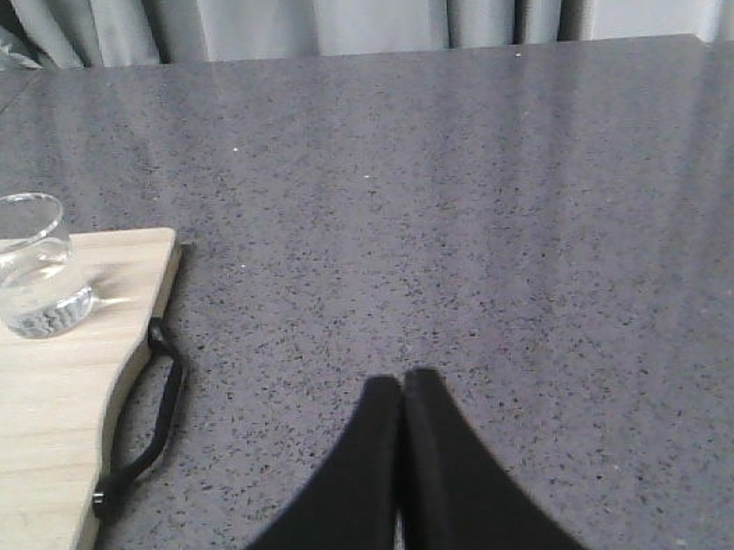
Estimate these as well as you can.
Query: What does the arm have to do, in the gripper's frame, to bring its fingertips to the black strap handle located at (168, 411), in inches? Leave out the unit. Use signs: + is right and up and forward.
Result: [-4.4, -4.7, 7.0]
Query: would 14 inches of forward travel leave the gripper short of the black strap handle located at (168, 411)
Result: nope
